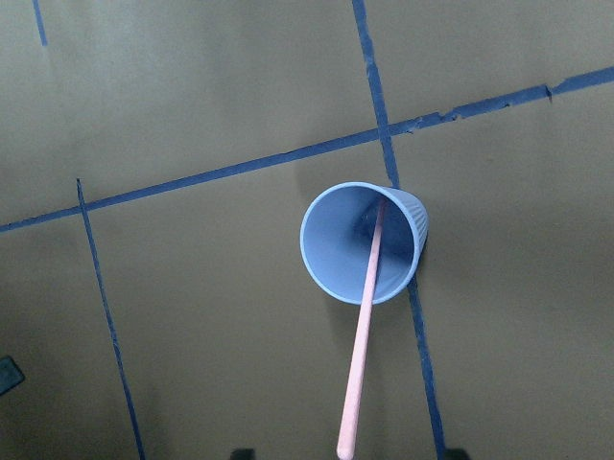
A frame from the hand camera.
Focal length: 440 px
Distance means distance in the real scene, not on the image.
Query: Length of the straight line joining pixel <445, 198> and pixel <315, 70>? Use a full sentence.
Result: The actual distance between pixel <445, 198> and pixel <315, 70> is close to 173 mm.
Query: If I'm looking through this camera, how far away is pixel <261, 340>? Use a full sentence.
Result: The distance between the lens and pixel <261, 340> is 495 mm.
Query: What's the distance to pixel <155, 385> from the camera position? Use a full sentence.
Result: Pixel <155, 385> is at a depth of 579 mm.
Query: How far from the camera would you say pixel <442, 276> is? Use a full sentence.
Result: The camera sees pixel <442, 276> at a depth of 397 mm.
